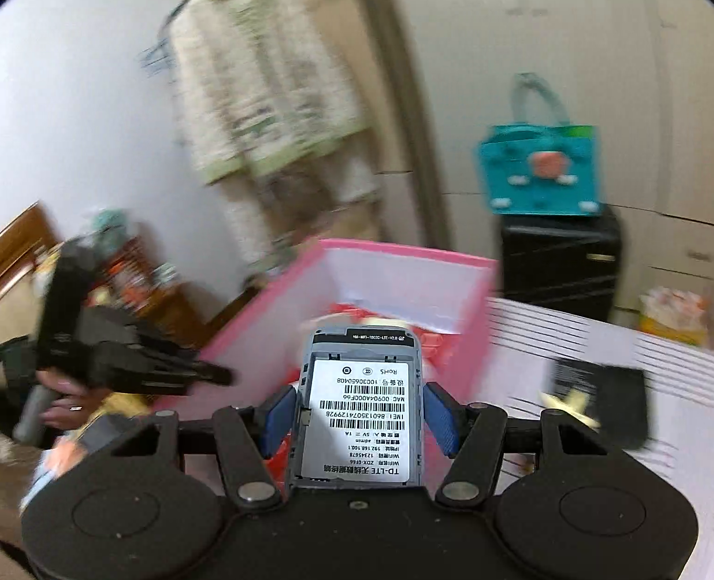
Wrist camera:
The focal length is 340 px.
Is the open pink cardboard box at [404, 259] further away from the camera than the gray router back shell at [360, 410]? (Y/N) Y.
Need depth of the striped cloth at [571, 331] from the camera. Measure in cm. I'd estimate 34.2 cm.
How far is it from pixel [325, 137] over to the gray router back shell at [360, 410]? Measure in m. It comes to 1.082 m.
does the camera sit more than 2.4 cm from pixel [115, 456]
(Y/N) Y.
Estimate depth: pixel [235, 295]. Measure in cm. The camera is 170.1 cm from pixel [235, 295].
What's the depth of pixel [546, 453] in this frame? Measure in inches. About 2.5 in from the camera.
